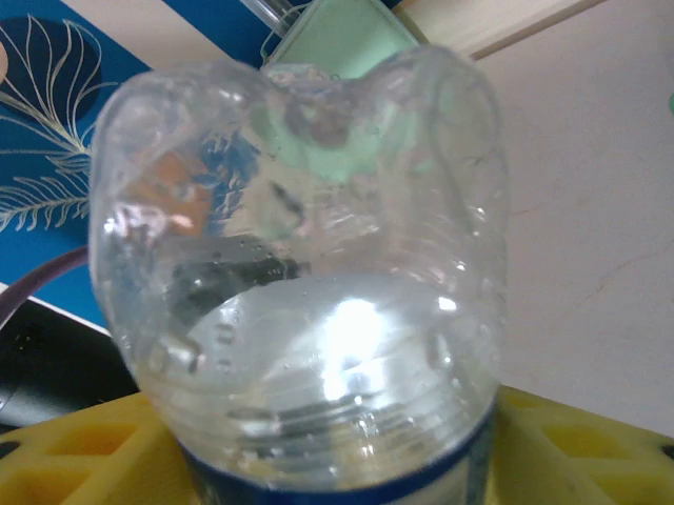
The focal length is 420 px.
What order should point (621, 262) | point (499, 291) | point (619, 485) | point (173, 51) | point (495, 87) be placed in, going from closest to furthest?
point (619, 485), point (621, 262), point (499, 291), point (495, 87), point (173, 51)

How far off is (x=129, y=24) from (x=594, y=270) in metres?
0.754

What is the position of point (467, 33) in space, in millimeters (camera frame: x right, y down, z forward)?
(201, -335, 626)

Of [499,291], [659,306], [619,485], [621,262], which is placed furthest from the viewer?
[499,291]

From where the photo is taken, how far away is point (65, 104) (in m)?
0.638

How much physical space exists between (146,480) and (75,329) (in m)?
0.165

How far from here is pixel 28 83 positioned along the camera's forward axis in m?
0.615

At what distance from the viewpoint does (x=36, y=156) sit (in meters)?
0.623

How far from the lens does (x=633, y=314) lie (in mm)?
263

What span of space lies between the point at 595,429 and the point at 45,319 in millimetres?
212

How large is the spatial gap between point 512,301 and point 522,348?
0.044m

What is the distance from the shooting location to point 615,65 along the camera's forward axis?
0.391 metres

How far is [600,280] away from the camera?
11.46 inches

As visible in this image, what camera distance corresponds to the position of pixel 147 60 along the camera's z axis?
0.689m

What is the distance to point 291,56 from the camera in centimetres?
61.8

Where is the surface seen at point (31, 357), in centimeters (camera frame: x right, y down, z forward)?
(-13.1, 4.5, 17.6)

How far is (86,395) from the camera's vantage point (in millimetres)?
184

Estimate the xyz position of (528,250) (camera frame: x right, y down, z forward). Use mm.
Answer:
(167, -1, 355)

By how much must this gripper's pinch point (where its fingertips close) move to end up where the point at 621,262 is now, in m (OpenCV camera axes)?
(0.199, -0.027, 0.192)

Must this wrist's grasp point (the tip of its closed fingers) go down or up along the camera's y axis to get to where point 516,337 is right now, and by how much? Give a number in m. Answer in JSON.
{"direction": "down", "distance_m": 0.032}

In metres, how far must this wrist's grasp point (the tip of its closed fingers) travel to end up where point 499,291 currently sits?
0.279

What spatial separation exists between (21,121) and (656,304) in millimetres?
792

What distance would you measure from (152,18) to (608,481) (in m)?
0.835

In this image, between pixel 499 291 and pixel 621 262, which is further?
pixel 499 291

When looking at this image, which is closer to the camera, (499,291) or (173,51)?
(499,291)

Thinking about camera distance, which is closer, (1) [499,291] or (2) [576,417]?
(2) [576,417]

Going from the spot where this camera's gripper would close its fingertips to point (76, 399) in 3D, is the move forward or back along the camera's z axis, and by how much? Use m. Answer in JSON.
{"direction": "forward", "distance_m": 0.087}
